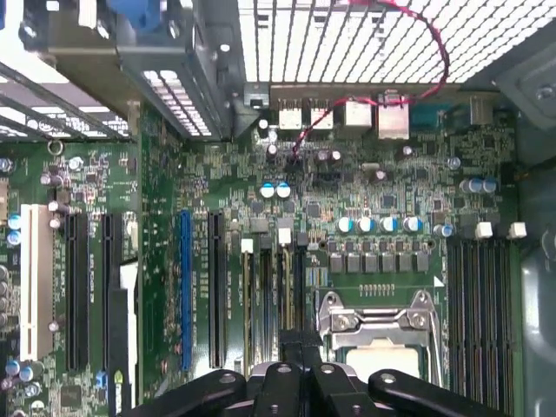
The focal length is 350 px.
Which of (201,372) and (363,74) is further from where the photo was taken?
(201,372)

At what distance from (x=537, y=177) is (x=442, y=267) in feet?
0.243

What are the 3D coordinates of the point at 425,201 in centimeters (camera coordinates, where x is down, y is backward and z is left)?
(-0.8, -21.1, -9.1)

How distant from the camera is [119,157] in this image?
0.205 m

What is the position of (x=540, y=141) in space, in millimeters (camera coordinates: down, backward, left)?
(-41, -193, -150)

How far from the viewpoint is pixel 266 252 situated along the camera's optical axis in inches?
7.93

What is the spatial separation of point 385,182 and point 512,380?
14.3cm

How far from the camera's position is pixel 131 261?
0.493 feet

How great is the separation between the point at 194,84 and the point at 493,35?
0.375 feet

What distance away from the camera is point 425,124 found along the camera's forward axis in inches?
8.23

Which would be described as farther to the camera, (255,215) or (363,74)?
(255,215)

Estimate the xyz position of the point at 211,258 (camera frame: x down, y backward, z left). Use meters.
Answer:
(0.026, -0.201, 0.038)

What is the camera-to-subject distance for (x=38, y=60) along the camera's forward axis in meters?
0.108

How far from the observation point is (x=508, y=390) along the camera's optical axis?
0.677 feet

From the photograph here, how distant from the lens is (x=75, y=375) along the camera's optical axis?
0.201 metres

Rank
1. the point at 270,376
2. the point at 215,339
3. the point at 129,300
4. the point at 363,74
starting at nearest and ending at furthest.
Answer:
the point at 270,376 → the point at 129,300 → the point at 363,74 → the point at 215,339

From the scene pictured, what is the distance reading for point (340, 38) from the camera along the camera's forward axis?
0.131m

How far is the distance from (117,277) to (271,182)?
0.101m

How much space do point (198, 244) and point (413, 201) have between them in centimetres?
13.3

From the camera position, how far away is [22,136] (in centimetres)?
19.1

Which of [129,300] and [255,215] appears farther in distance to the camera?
[255,215]

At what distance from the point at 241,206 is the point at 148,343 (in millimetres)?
93

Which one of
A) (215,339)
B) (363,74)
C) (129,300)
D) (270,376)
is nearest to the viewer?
(270,376)
